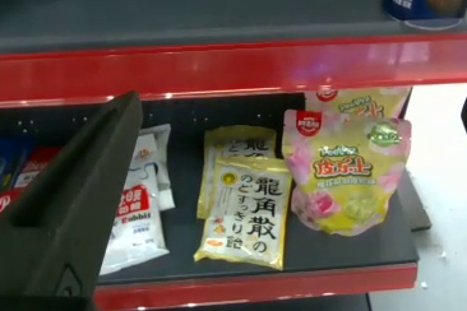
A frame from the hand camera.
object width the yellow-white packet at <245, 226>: 4.8 inches
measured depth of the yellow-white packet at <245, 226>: 26.3 inches
